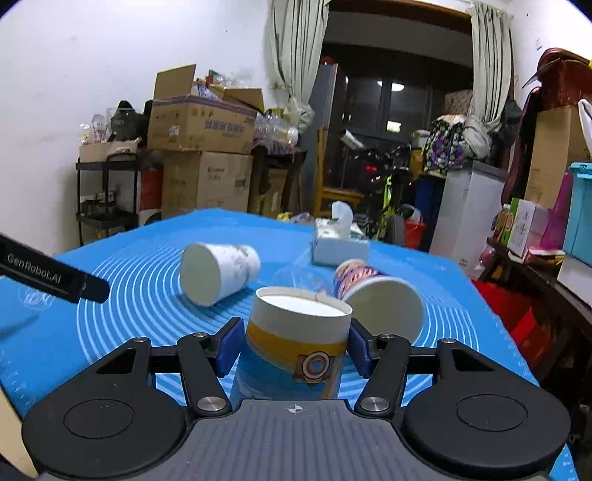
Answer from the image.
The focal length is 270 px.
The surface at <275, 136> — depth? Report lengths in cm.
approximately 147.7 cm
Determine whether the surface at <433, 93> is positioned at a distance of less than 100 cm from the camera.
no
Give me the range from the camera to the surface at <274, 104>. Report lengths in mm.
approximately 2017 mm
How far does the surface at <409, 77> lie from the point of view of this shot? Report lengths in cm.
approximately 258.7 cm
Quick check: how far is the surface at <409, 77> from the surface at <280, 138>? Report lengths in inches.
approximately 91.5 in
